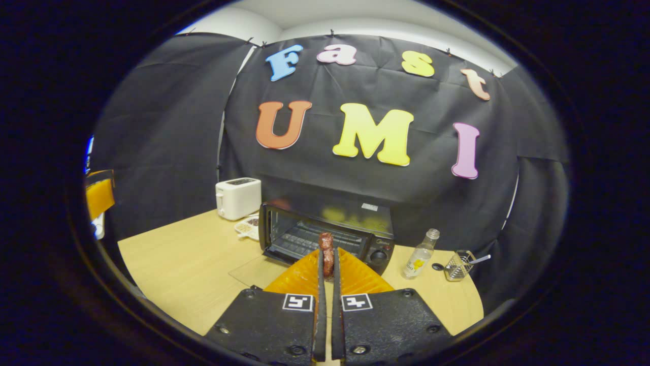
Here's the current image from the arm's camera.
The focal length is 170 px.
depth at the surface at (445, 182):
61 cm
deeper of the oven located at (325, 226) and the surface at (330, 150):
the surface at (330, 150)
which farther the surface at (418, 256) or the surface at (460, 241):
the surface at (460, 241)
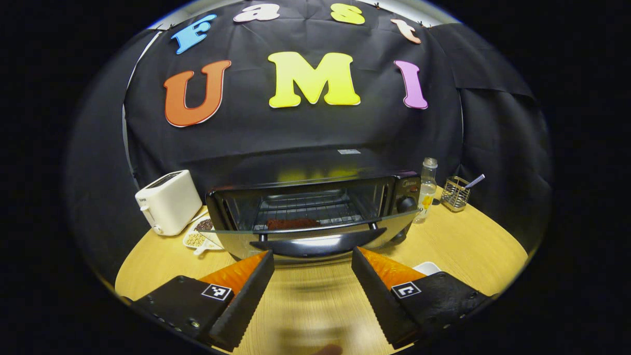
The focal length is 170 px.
depth at the wooden table located at (315, 302):
19 cm
deeper of the surface at (313, 89) and the surface at (391, 172):
the surface at (313, 89)
which farther the surface at (207, 279) or the surface at (223, 267):
the surface at (223, 267)
